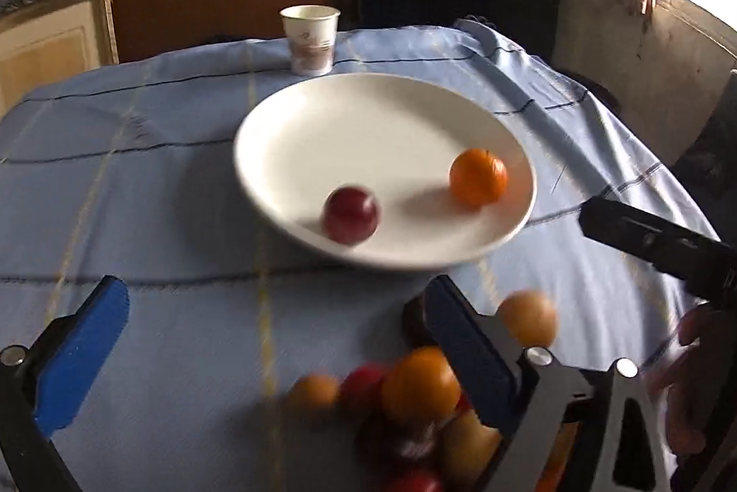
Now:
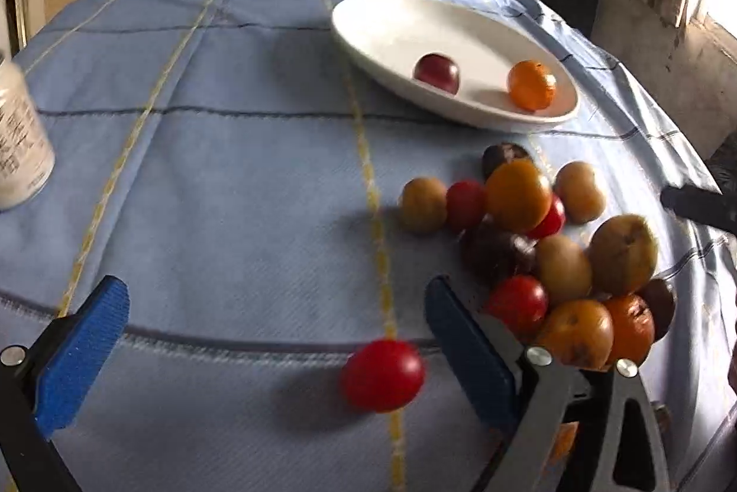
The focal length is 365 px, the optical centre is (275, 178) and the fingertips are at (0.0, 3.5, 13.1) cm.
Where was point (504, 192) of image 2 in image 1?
[399, 394]
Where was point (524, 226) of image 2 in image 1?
[420, 426]
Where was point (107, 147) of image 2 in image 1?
[31, 324]
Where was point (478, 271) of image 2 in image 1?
[373, 467]
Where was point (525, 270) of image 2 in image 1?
[420, 464]
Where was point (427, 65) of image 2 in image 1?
[337, 204]
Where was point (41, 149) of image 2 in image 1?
out of view
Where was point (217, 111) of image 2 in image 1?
[123, 281]
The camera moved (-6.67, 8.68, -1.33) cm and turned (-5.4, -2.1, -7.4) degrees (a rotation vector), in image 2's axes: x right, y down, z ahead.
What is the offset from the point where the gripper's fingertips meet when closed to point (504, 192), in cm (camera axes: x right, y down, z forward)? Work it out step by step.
In image 1: (399, 394)
Lens distortion: too large to triangulate
Estimated depth ~ 15.7 cm
Right of the camera ~ 11.5 cm
Down from the camera ~ 0.7 cm
Offset = (right, down, depth) - fingertips = (11.5, 0.7, 15.7) - (0.0, 3.5, 13.1) = (11.5, -2.8, 2.6) cm
Between the fingers? no
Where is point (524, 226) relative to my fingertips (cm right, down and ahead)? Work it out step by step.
In image 1: (420, 426)
Lens distortion: too large to triangulate
Estimated depth ~ 15.3 cm
Right of the camera ~ 12.7 cm
Down from the camera ~ 2.4 cm
Offset = (right, down, depth) - fingertips = (12.7, 2.4, 15.3) - (0.0, 3.5, 13.1) = (12.7, -1.1, 2.2) cm
Between the fingers? no
